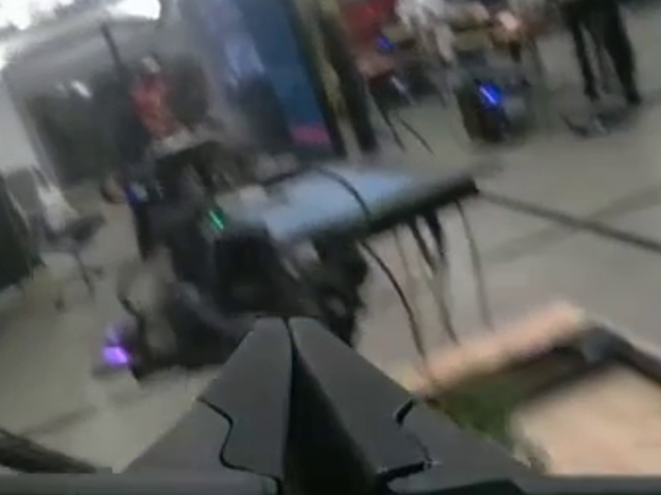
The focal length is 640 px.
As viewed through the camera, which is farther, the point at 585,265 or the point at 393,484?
the point at 585,265

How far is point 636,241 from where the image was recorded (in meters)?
3.141

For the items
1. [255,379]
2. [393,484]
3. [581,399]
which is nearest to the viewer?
[393,484]

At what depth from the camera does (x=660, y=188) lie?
359.1cm

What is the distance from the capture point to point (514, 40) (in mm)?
5160

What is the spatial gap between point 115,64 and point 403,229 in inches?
140.47

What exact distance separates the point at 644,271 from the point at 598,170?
137.5 centimetres

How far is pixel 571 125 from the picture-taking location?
16.636 feet

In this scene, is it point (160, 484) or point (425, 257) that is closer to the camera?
point (160, 484)

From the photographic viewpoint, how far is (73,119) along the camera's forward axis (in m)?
4.260

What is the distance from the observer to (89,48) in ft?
13.500

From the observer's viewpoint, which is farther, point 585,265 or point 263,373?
point 585,265

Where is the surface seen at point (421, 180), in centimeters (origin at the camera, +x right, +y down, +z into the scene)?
(16.0, -12.4, 121.5)

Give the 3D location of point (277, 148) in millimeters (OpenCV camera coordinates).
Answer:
(-99, -178, 1154)

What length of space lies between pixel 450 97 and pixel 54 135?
122.32 inches

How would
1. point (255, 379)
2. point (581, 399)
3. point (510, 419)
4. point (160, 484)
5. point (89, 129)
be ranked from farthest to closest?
1. point (89, 129)
2. point (581, 399)
3. point (510, 419)
4. point (255, 379)
5. point (160, 484)

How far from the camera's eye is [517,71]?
5.244m

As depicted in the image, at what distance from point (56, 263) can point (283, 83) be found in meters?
4.063

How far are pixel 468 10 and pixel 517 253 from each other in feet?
8.202

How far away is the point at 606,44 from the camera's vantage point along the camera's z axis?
15.868 ft

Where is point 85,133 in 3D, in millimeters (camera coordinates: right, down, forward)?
(-1726, -808, 4296)

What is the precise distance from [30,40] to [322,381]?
464.2 centimetres

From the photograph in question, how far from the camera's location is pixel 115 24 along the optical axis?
4080mm
